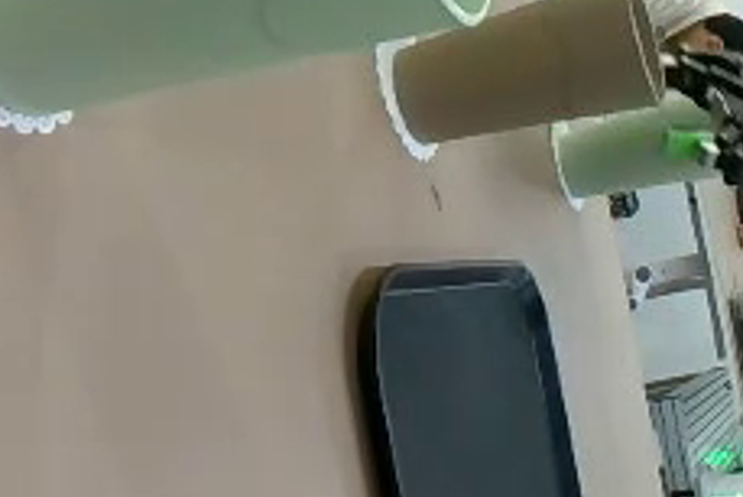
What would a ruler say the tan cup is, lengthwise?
16.2 cm
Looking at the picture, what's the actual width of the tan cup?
7.1 cm
